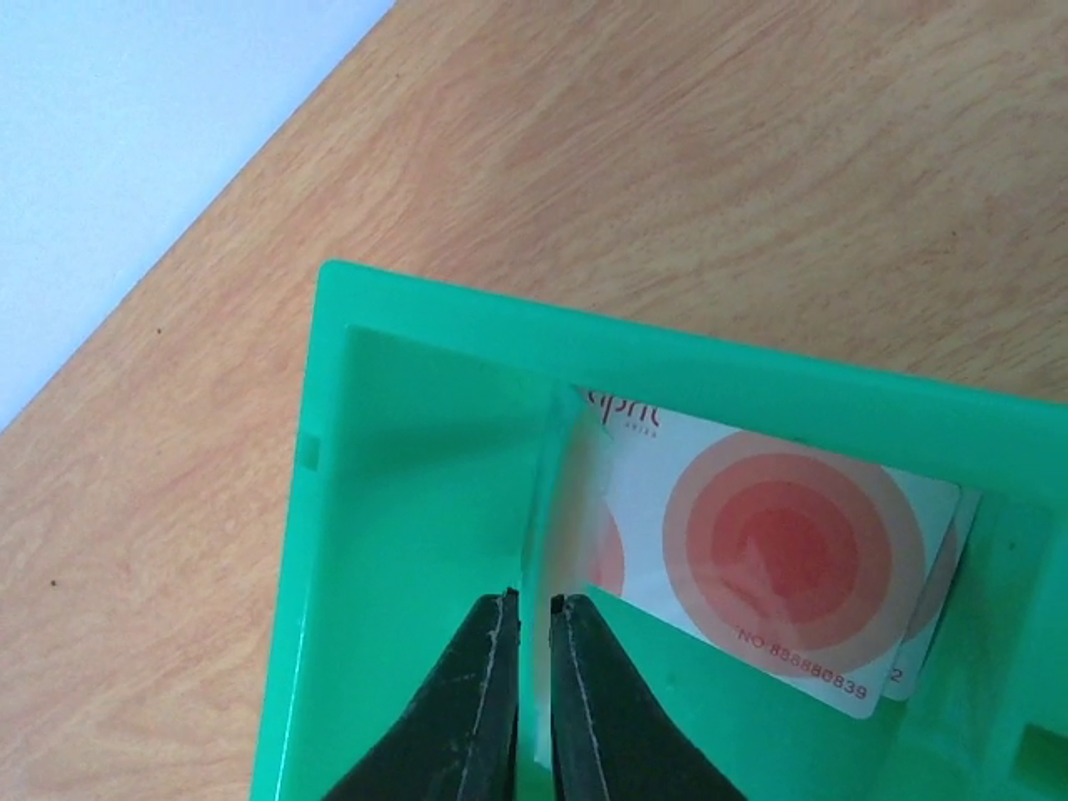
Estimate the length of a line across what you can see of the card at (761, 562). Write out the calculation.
True span: about 6.9 cm
Edge pixels: (606, 522), (916, 603)
Span in the image = sqrt((916 - 606)^2 + (603 - 522)^2) = 320 px
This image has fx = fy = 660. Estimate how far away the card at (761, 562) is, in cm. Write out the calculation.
Depth = focal length * true span / span in the image = 660 * 6.9 / 320 = 14.2 cm
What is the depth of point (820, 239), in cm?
14.4
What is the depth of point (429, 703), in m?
0.063
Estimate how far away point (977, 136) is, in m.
0.128
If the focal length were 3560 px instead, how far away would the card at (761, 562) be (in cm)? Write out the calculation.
Depth = focal length * true span / span in the image = 3560 * 6.9 / 320 = 76.8 cm
